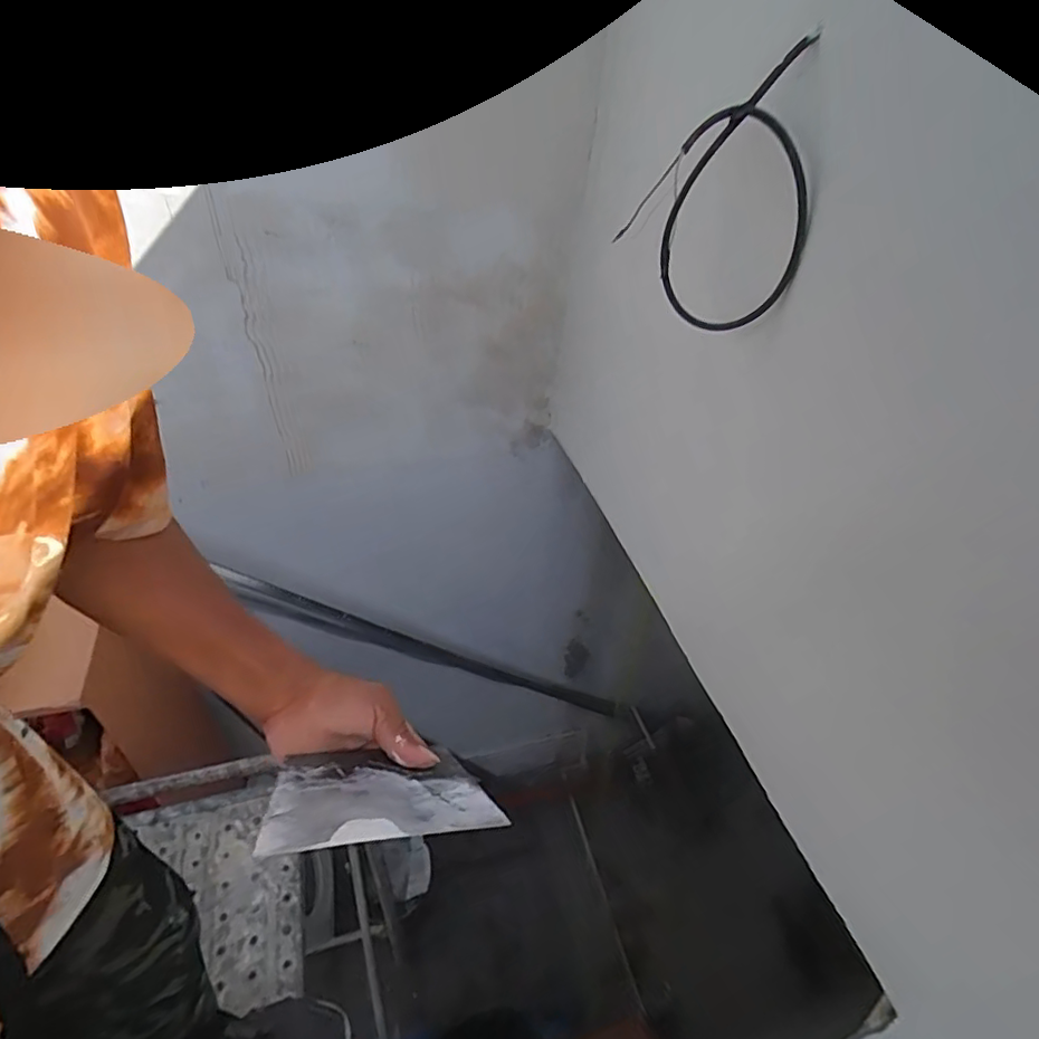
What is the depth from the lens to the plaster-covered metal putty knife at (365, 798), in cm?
41.7
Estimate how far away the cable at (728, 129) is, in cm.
74.7
